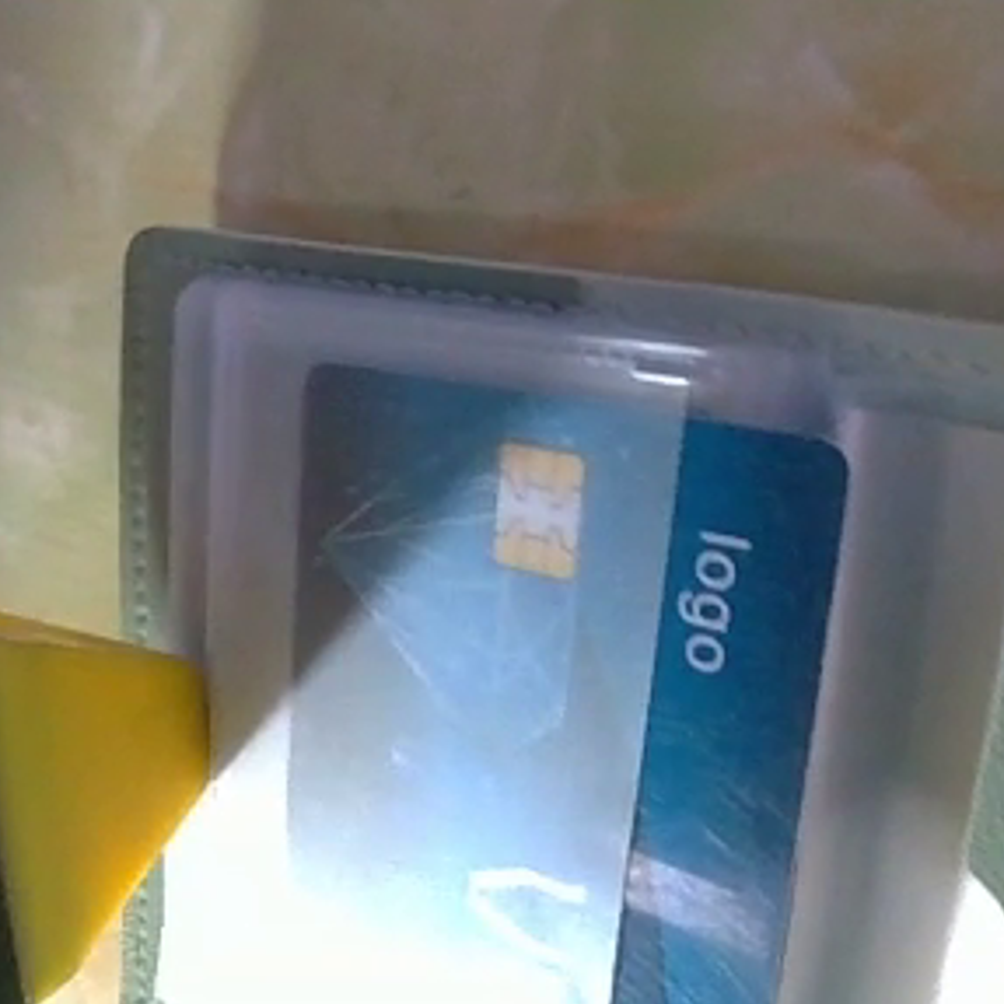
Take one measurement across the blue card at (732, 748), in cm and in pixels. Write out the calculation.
Physical span ≈ 1.4 cm
Endpoints: (648, 738), (807, 758)
Apparent span = √((807 - 648)² + (758 - 738)²) = 160 px
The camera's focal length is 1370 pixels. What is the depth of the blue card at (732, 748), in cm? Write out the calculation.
Distance = focal length × physical span / apparent span = 1370 × 1.4 / 160 = 12.0 cm
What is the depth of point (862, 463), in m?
0.106
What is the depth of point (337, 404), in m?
0.136
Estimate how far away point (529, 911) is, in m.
0.130
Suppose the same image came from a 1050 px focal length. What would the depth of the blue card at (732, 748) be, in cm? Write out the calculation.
Distance = focal length × physical span / apparent span = 1050 × 1.4 / 160 = 9.2 cm
